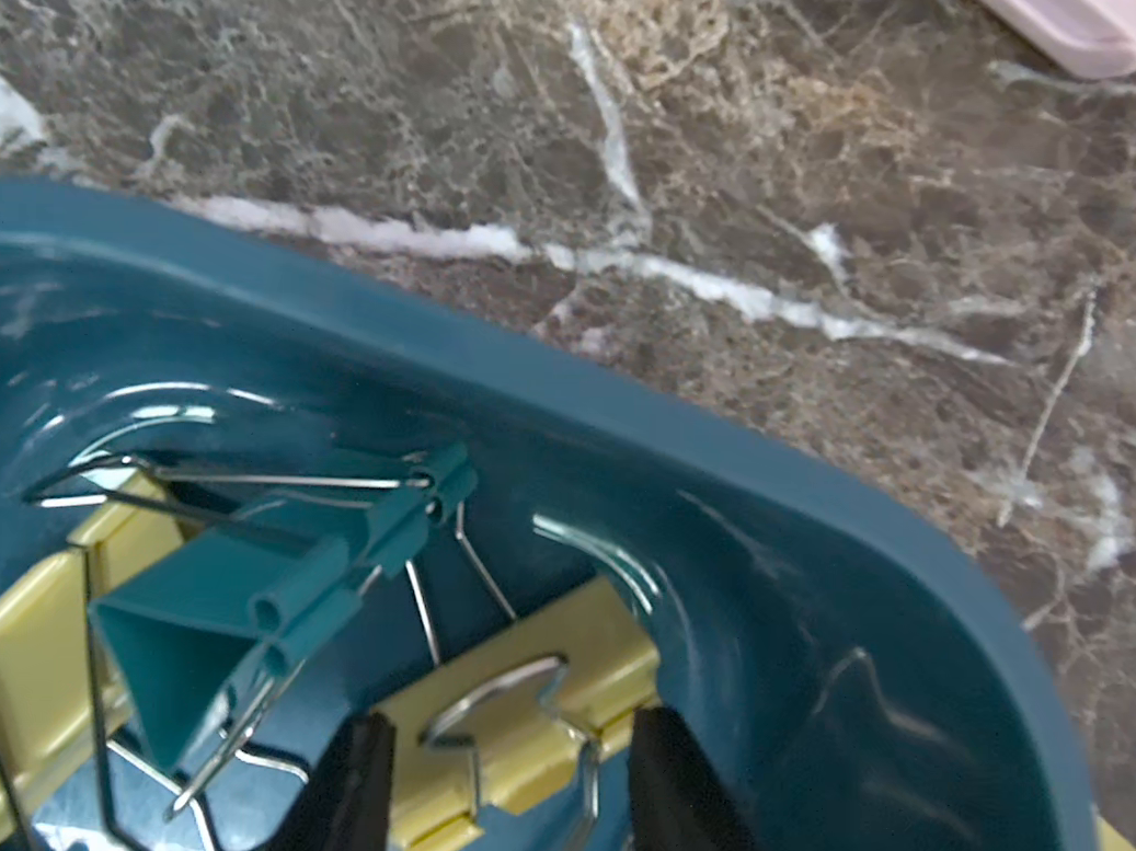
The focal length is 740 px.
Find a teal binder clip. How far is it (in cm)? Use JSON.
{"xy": [198, 647], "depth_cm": 8.0}
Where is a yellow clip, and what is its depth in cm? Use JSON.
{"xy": [586, 629], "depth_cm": 12.4}
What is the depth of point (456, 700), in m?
0.122
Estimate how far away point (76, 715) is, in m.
0.105
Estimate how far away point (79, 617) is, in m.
0.109
